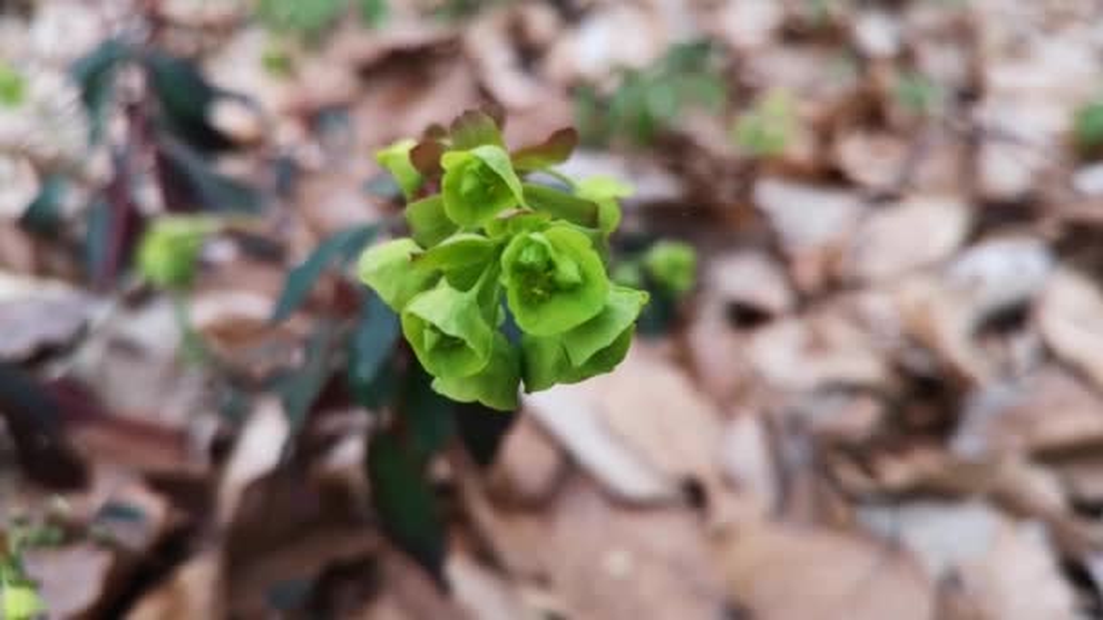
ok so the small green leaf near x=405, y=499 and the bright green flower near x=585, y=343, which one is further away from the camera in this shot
The small green leaf
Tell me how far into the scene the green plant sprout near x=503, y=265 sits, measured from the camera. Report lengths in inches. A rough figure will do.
11 in
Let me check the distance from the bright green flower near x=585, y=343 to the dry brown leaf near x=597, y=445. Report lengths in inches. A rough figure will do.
9 in
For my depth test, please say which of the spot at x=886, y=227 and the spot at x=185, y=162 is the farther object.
The spot at x=886, y=227
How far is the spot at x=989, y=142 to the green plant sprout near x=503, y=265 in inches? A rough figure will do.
17 in
